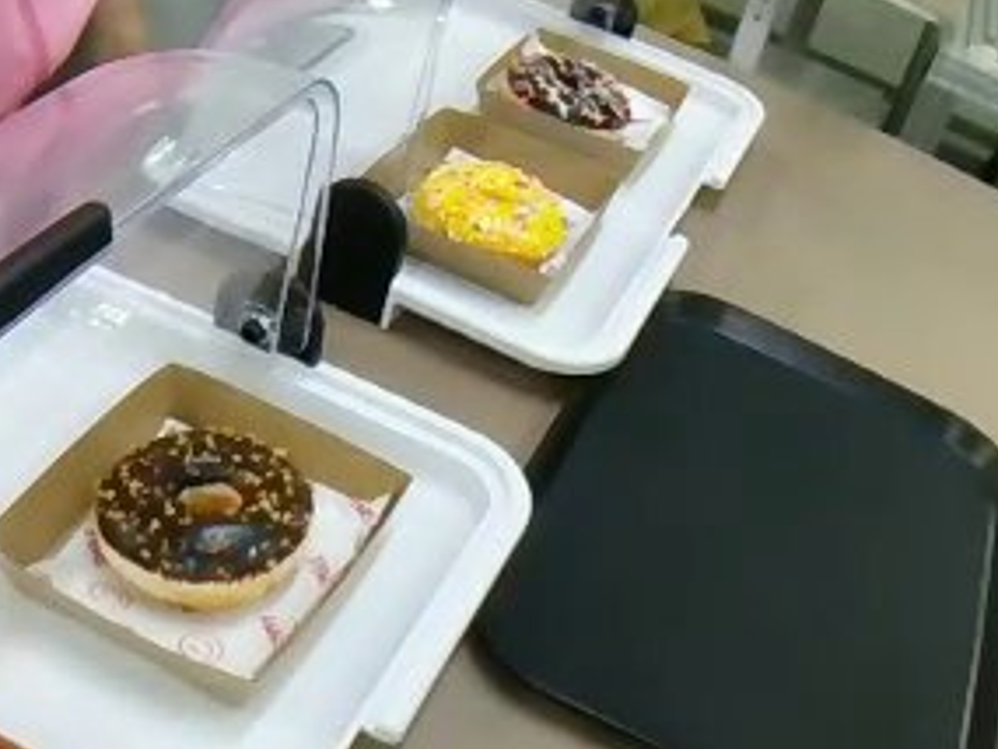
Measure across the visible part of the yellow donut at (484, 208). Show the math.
Real span ~ 9.1 cm
Opposite edges: (420, 186), (565, 227)
Apparent span = sqrt((565 - 420)**2 + (227 - 186)**2) = 151 px
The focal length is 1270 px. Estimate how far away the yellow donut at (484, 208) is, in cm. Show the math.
Distance from the camera = focal length * real span / apparent span = 1270 * 9.1 / 151 = 76.5 cm
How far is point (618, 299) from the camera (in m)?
0.719
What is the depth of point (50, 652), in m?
0.503
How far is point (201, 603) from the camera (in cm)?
51.4
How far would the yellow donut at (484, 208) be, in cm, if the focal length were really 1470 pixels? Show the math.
Distance from the camera = focal length * real span / apparent span = 1470 * 9.1 / 151 = 88.6 cm
